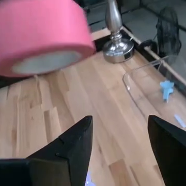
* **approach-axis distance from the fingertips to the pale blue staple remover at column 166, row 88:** 33.9 centimeters.
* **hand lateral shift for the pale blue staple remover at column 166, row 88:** Right by 15.1 centimeters.
